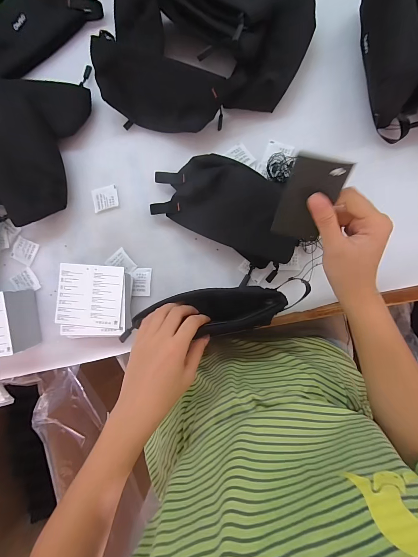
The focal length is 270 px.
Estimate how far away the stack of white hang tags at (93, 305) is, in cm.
41.0
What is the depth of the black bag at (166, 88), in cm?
40.2
